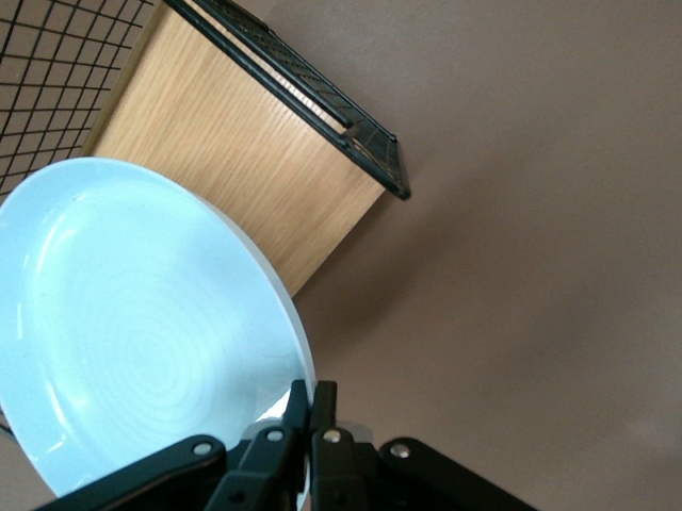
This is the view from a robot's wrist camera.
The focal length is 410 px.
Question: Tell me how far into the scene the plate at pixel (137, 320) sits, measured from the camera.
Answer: 19.1 cm

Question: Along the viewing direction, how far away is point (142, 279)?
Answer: 18.3 cm

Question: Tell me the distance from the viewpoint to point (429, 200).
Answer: 39.2 cm

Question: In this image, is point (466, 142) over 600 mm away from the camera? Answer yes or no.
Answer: No

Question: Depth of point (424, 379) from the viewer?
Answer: 46.2 cm

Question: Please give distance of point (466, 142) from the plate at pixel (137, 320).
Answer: 30.4 cm

